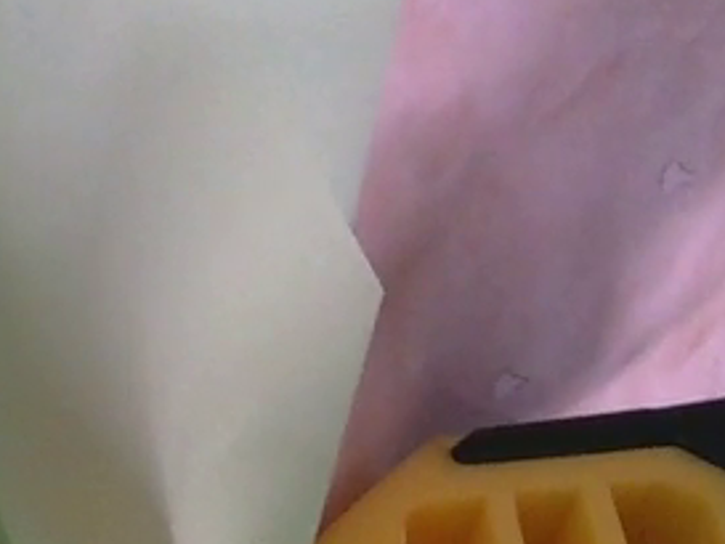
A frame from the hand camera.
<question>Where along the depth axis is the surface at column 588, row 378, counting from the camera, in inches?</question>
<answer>Around 7.7 inches.</answer>
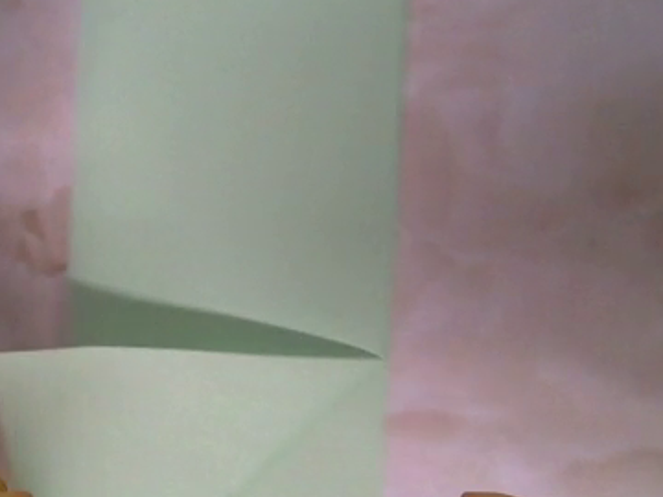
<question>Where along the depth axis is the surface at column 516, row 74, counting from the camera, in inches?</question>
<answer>Around 5.4 inches.</answer>
